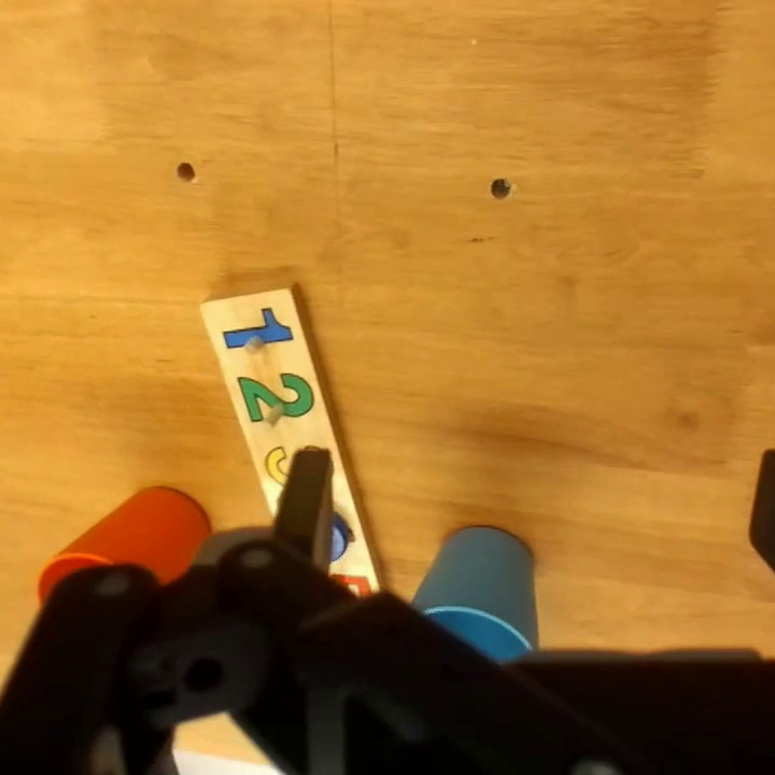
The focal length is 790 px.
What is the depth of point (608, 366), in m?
0.399
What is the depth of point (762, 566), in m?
0.431
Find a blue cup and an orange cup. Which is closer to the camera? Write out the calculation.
Blue cup: at (484, 582), depth: about 40.4 cm
Orange cup: at (142, 533), depth: about 44.8 cm
Depths: 40.4 < 44.8
Closer to the camera: blue cup
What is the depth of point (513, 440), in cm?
43.0
